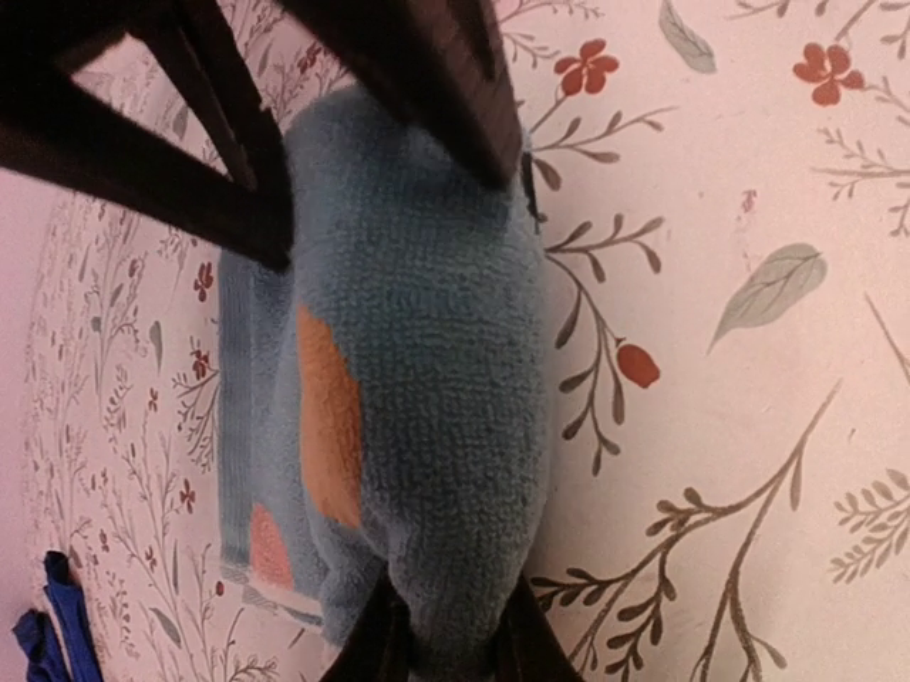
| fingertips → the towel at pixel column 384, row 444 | 45 millimetres |
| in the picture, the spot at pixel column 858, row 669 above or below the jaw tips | below |
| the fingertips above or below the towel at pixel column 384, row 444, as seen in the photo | below |
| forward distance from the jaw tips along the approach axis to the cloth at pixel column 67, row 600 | 74 millimetres |
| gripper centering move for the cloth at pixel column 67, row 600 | left 291 millimetres, down 202 millimetres |
